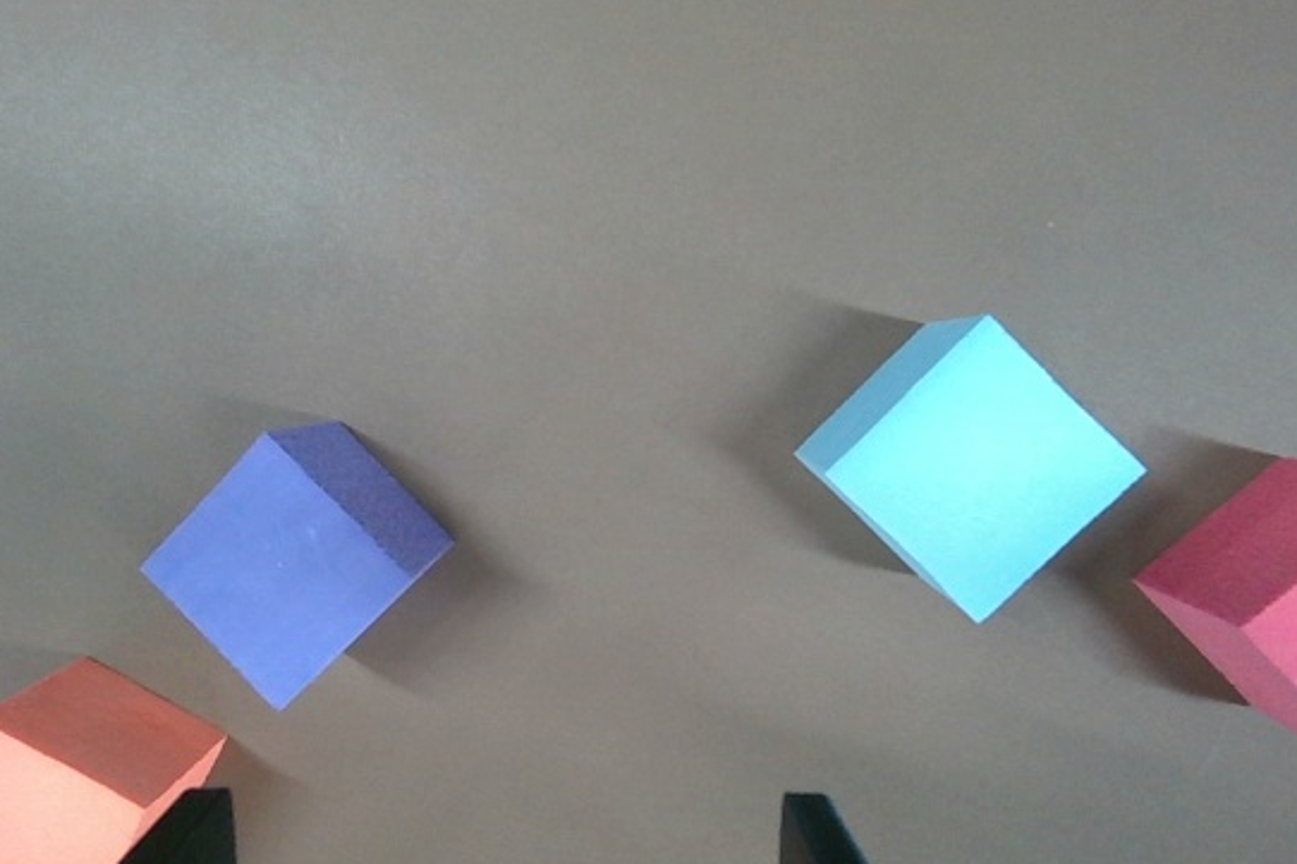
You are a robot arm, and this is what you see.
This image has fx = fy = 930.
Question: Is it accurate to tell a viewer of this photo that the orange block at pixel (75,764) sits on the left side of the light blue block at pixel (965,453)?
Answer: Yes.

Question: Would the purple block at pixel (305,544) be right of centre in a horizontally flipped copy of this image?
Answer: Yes.

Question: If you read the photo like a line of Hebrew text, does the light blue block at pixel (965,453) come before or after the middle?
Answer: Before.

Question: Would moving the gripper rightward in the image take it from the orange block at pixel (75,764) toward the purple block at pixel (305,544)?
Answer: Yes.

